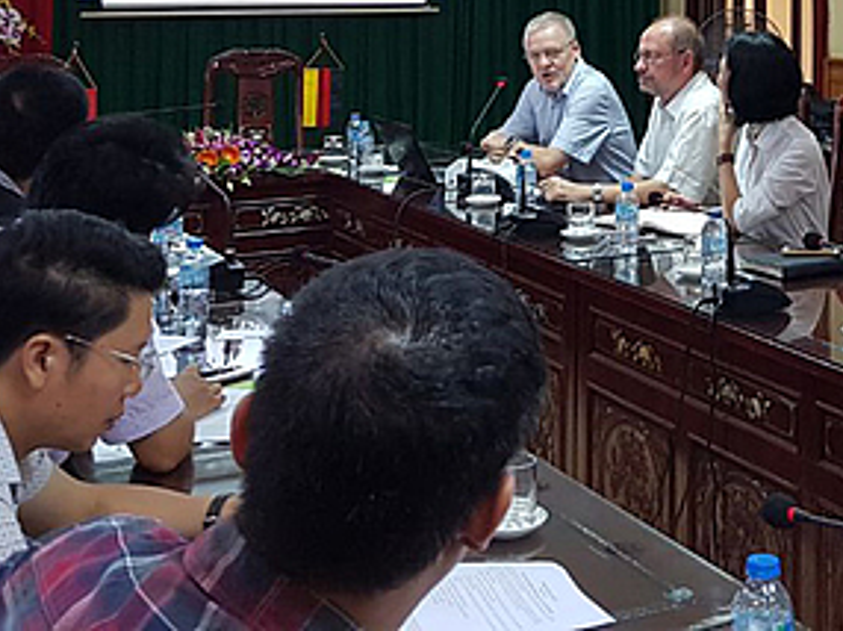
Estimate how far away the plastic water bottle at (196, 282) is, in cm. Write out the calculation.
Endpoints: (197, 238), (191, 337)
Actual size ≈ 18.2 cm
Size in the image = √((197 − 191)² + (337 − 238)²) = 99 px
Focal length ≈ 1380 px
Depth = focal length × actual size ÷ size in the image = 1380 × 18.2 ÷ 99 = 253.7 cm
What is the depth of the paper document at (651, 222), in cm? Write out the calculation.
Endpoints: (595, 217), (702, 228)
Actual size ≈ 25.6 cm
Size in the image = √((702 − 595)² + (228 − 217)²) = 108 px
Depth = focal length × actual size ÷ size in the image = 1380 × 25.6 ÷ 108 = 327.1 cm
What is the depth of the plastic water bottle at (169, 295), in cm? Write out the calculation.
Endpoints: (167, 223), (167, 333)
Actual size ≈ 20.2 cm
Size in the image = 333 − 223 = 110 px
Depth = focal length × actual size ÷ size in the image = 1380 × 20.2 ÷ 110 = 253.4 cm
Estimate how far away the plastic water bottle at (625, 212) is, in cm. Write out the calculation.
Endpoints: (626, 180), (626, 253)
Actual size ≈ 16.9 cm
Size in the image = 253 − 180 = 73 px
Depth = focal length × actual size ÷ size in the image = 1380 × 16.9 ÷ 73 = 319.5 cm
